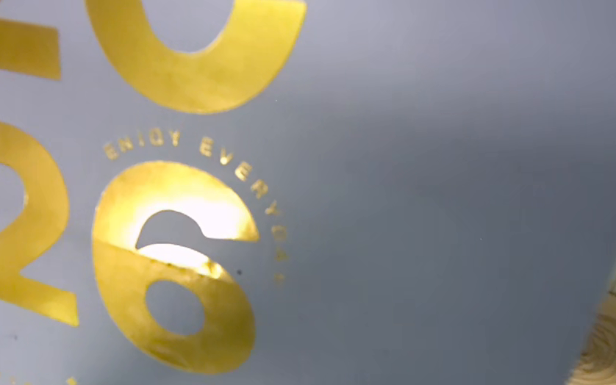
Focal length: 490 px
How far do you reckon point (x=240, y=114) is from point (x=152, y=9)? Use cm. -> A string stretched from point (x=240, y=114) to point (x=152, y=9) would measure 2 cm.
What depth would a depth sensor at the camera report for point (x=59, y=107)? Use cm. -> Seen from the camera, point (x=59, y=107) lies at a depth of 8 cm.
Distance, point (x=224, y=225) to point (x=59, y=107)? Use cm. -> From point (x=224, y=225) to point (x=59, y=107) it is 3 cm.
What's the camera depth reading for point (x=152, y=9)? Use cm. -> Point (x=152, y=9) sits 7 cm from the camera.
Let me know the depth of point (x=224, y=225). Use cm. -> Relative to the camera, point (x=224, y=225) sits at a depth of 8 cm.
